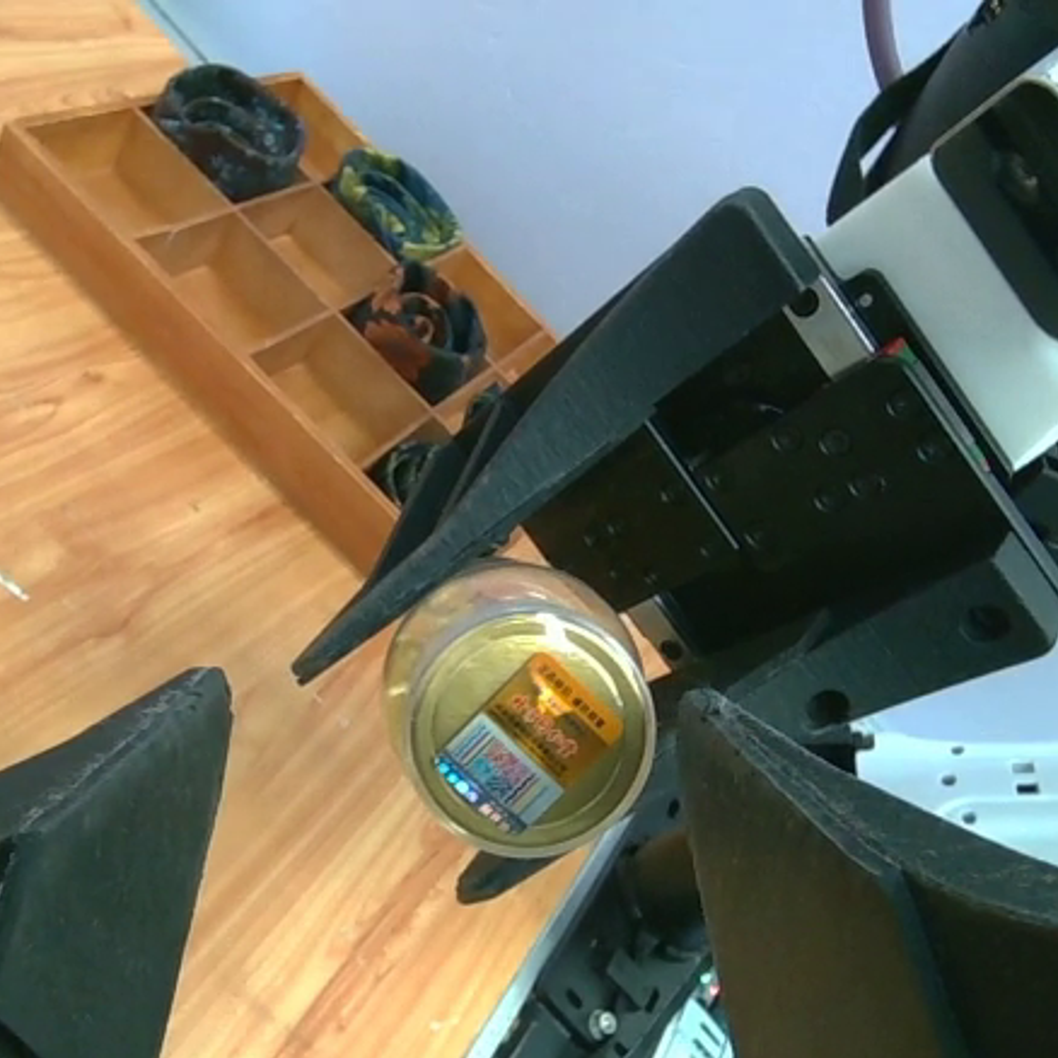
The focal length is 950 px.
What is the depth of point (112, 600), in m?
0.437
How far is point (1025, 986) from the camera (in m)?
0.057
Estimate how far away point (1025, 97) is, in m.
0.135
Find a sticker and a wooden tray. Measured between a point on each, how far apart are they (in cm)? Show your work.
Sticker: at (539, 735), depth ≈ 14.6 cm
Wooden tray: at (233, 295), depth ≈ 57.1 cm
Gap in the image plane ≈ 24.8 cm
Depth gap = 57.1 - 14.6 = 42.5 cm
Distance = √(gap in the image plane² + depth gap²) = √(24.8² + 42.5²) = 49.2 cm
